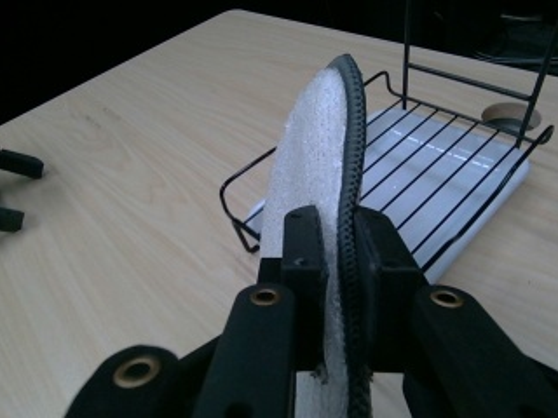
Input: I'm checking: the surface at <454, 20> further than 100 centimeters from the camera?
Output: Yes
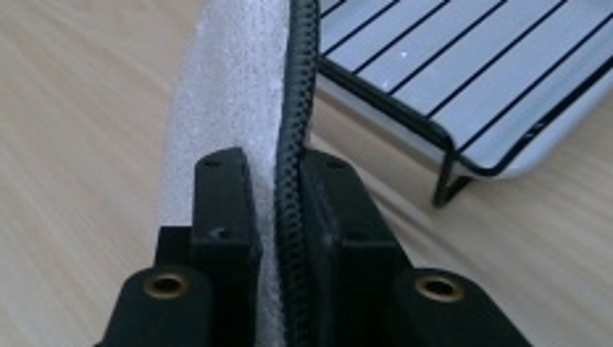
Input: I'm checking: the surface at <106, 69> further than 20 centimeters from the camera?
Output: Yes
